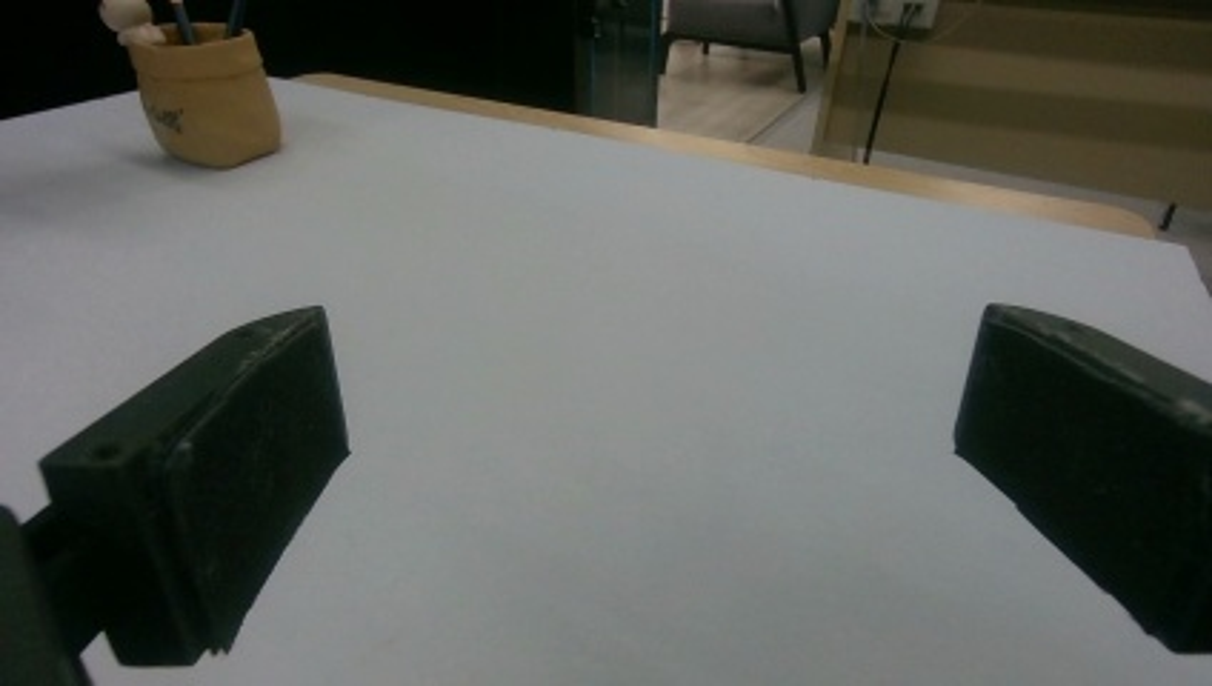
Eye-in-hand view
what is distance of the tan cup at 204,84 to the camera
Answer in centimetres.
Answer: 38.7cm
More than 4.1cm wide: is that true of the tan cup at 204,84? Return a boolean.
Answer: true
